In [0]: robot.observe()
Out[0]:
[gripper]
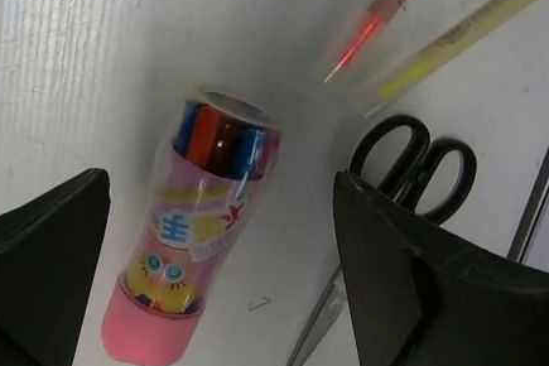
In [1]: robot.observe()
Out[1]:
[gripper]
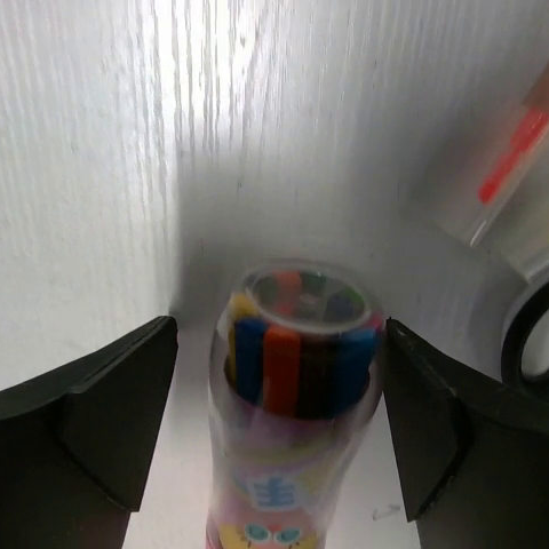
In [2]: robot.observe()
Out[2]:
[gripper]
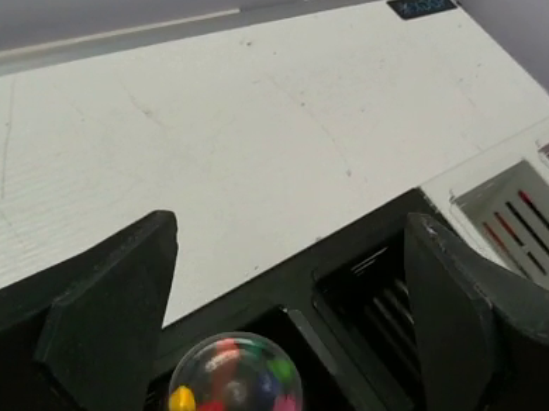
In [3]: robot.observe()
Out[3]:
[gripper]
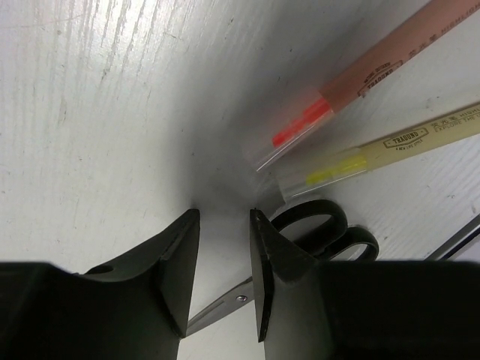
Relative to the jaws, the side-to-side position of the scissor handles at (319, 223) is 5.0 cm to the right.
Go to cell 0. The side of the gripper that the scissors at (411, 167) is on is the right.
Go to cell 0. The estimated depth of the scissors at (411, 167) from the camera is 24.4 cm.
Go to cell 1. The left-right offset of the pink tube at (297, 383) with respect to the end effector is 0.7 cm to the right.
